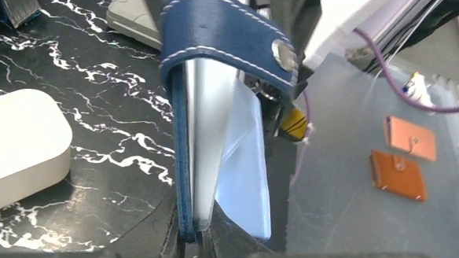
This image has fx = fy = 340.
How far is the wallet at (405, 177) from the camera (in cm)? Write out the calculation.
True size ≈ 10.9 cm
Endpoints: (370, 166), (424, 183)
Size in pixels = √((424 - 370)² + (183 - 166)²) = 57 px
Distance = focal length · true size / size in pixels = 340 · 10.9 / 57 = 65.0 cm
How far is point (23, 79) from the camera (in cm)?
51.6
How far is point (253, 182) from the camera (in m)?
0.198
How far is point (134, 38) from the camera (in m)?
0.615
